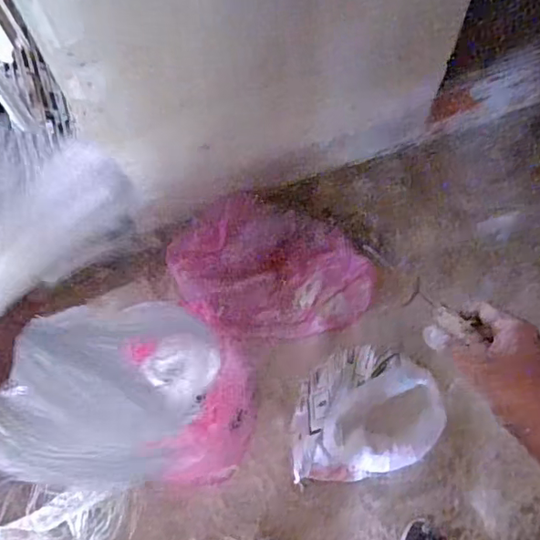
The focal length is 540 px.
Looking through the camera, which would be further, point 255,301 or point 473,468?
point 255,301

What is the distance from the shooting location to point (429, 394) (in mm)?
1337

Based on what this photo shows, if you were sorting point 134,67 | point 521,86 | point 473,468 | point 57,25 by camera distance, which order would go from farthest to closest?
1. point 521,86
2. point 473,468
3. point 134,67
4. point 57,25

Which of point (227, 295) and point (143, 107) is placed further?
point (227, 295)

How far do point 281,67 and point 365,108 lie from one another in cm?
28.6

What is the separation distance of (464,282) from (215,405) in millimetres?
881

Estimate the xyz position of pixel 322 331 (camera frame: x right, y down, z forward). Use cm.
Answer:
(14.3, 16.8, 148.7)

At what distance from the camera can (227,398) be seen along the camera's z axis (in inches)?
45.90

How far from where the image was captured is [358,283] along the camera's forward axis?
1.64 metres

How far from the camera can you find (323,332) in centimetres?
148.6

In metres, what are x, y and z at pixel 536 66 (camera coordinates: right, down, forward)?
(0.731, -0.558, 1.490)

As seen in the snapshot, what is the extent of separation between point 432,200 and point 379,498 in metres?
0.86

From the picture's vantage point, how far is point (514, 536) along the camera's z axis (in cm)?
125.4

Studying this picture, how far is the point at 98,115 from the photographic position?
3.822ft

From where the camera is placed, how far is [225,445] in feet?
3.83

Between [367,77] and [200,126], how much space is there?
1.570ft

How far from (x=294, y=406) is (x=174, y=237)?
563 millimetres

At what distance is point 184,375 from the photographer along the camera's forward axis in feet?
3.73

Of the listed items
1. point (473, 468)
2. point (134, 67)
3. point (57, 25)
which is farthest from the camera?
point (473, 468)

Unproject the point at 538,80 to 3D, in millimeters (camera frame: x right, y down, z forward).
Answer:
(743, -524, 1506)

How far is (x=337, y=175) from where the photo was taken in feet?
5.40

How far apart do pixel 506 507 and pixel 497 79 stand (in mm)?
1106
